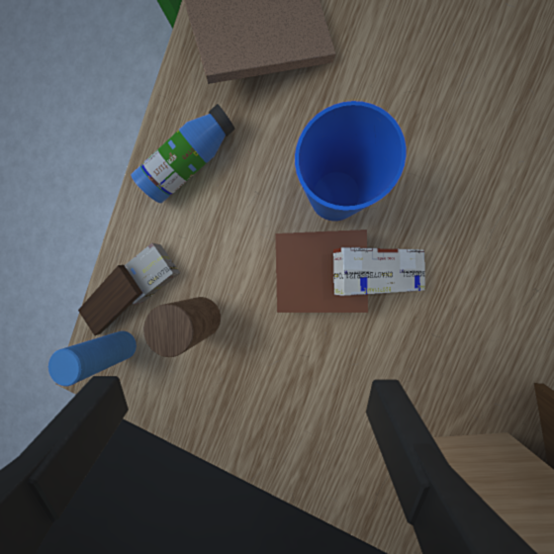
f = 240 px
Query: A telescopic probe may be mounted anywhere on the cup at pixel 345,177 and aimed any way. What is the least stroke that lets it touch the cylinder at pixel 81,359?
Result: approx. 271 millimeters
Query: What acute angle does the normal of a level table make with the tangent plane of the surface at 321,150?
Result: approx. 8 degrees
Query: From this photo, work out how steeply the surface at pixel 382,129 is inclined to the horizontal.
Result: approx. 83 degrees
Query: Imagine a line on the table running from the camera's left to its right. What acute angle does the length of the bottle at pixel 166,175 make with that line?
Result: approx. 38 degrees
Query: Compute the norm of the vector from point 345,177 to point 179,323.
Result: approx. 238 millimeters
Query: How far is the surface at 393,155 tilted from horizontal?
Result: approx. 83 degrees
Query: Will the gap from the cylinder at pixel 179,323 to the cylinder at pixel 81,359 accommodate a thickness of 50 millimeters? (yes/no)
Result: yes
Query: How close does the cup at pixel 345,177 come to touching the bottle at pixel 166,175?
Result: approx. 105 millimeters
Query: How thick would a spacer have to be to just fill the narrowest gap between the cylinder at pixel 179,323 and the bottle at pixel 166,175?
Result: approx. 121 millimeters
